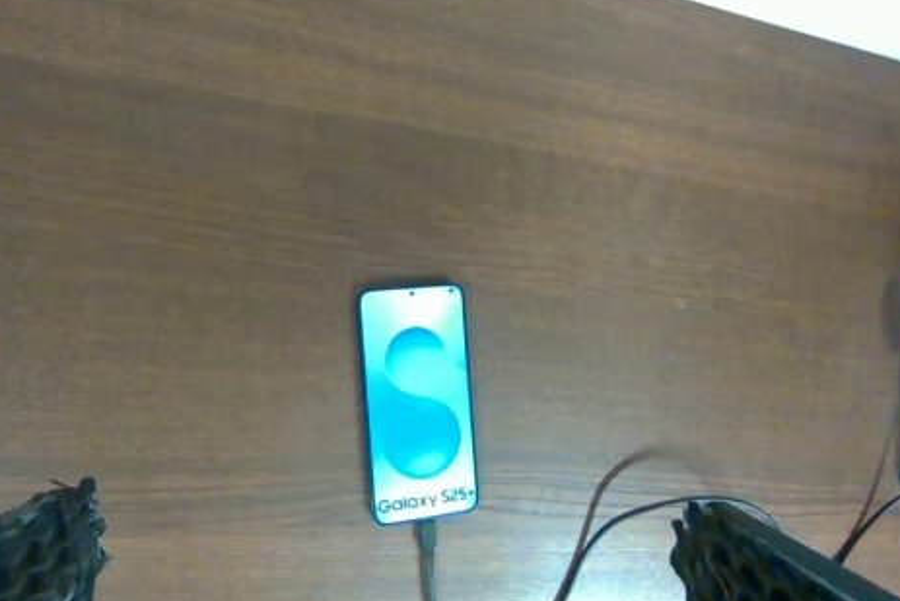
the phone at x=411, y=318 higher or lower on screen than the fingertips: higher
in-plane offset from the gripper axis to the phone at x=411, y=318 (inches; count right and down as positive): +0.2, +4.8
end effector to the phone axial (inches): 12.2
